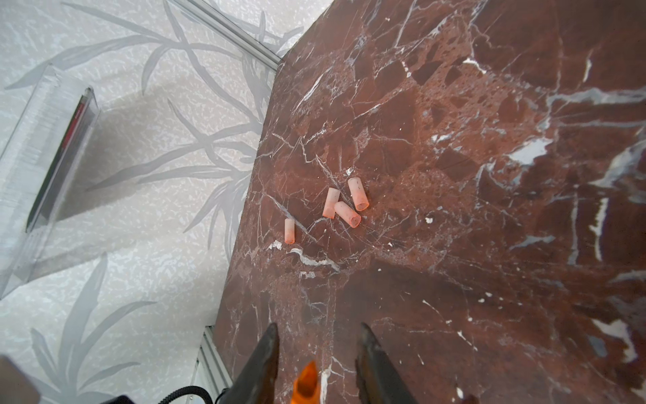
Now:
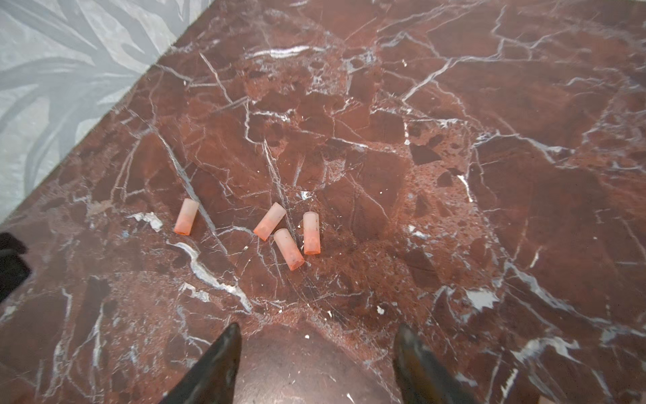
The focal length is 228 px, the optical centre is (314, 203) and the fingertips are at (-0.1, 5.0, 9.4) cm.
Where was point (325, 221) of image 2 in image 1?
[367, 179]
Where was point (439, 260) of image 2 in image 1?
[469, 146]
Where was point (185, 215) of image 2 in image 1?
[288, 229]
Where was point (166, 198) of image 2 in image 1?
[279, 227]
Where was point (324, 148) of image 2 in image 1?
[351, 130]
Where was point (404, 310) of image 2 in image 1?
[450, 208]
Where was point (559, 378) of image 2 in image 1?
out of view
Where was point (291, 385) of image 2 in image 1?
[379, 311]
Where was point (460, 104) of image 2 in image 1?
[445, 2]
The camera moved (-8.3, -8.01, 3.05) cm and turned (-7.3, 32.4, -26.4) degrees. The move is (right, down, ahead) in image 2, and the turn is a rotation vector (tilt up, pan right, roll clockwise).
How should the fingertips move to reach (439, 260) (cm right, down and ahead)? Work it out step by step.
Same point in image 1: (469, 146)
Lens distortion: small
Corrected for the turn = (469, 146) rotated by (7.3, -32.4, 26.4) degrees = (339, 165)
Parallax in x = 339 - 439 = -100 px
Pixels from centre = 339 - 314 = 25 px
Depth = (focal length * move right - pixels from centre * move ahead) / parallax = (228 * (-8.3) - 25 * 3.05) / (-100) = (-1892.4 - 76.25) / (-100) = -1968.65 / (-100) = 19.7 cm
Right of the camera ≈ 10.8 cm
Down from the camera ≈ 4.6 cm
From the fingertips = (right, down, depth) - fingertips = (10.8, 4.6, 19.7) - (-0.1, 5.0, 9.4) = (10.9, -0.4, 10.3) cm
Between the fingers? no
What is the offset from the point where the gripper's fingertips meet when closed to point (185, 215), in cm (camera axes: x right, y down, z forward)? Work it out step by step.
Same point in image 1: (288, 229)
Lens distortion: small
Corrected for the turn = (288, 229) rotated by (7.3, -32.4, 26.4) degrees = (131, 149)
Parallax in y = 149 - 215 = -66 px
Pixels from centre = 149 - 203 = -54 px
Depth = (focal length * move down - pixels from centre * move ahead) / parallax = (228 * (-8.01) - (-54) * 3.05) / (-66) = (-1826.28 - (-164.7)) / (-66) = -1661.58 / (-66) = 25.2 cm
Right of the camera = (x - centre x) * depth / focal length = (185 - 314) * 25.2 / 228 = -14.3 cm
Down from the camera = (y - centre y) * depth / focal length = (215 - 203) * 25.2 / 228 = 1.3 cm
From the fingertips = (right, down, depth) - fingertips = (-14.3, 1.3, 25.2) - (-0.1, 5.0, 9.4) = (-14.2, -3.7, 15.8) cm
Between the fingers? no
